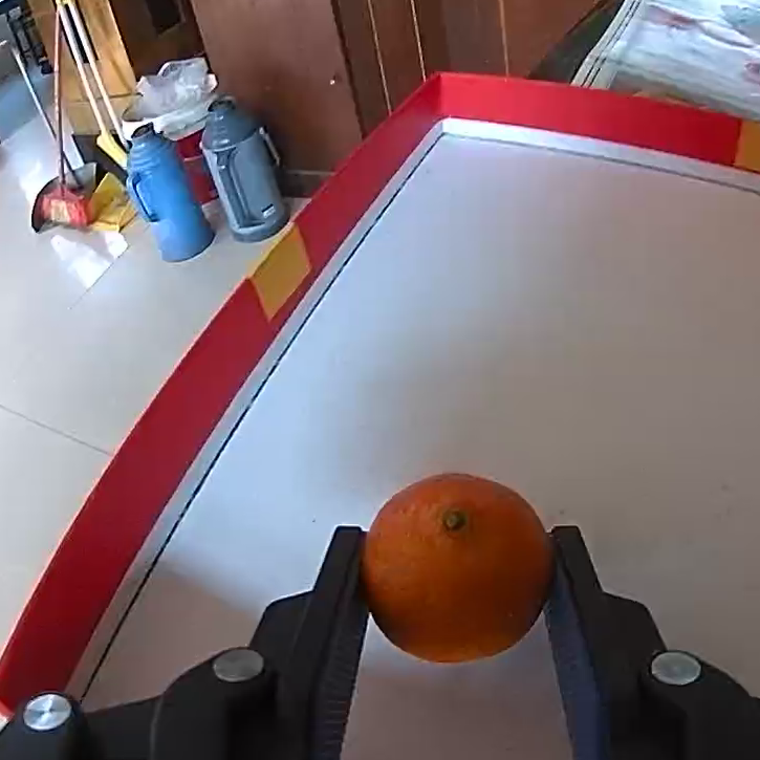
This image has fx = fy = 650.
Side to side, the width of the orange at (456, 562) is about three centimetres.
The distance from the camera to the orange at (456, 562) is ten centimetres.
